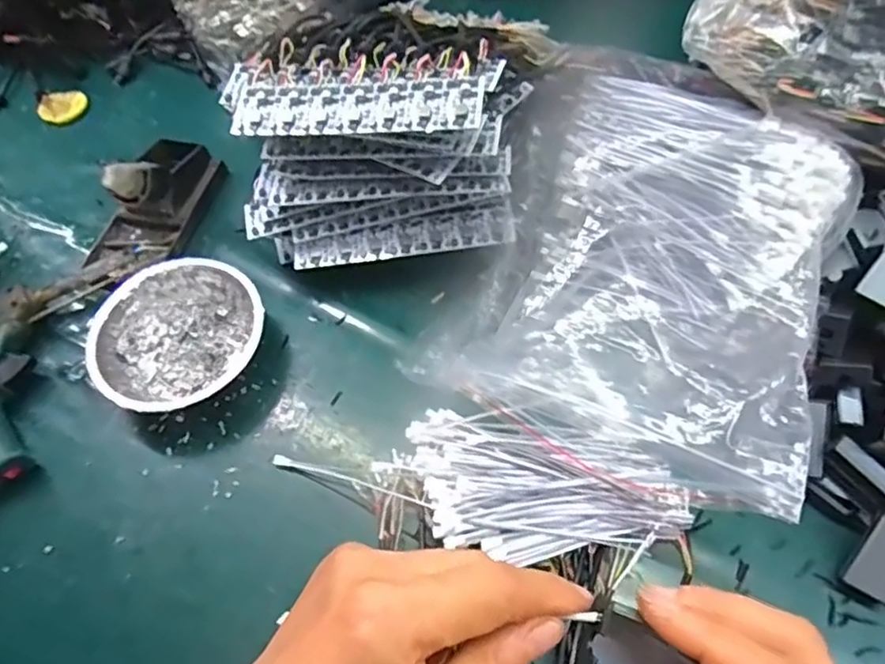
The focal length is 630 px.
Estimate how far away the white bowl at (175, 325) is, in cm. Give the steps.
Opposite edges: (87, 333), (262, 332)
Actual span ≈ 13.6 cm
Apparent span = √((262 − 87)² + (333 − 332)²) = 175 px
Depth = focal length × actual span ÷ apparent span = 630 × 13.6 ÷ 175 = 49.0 cm
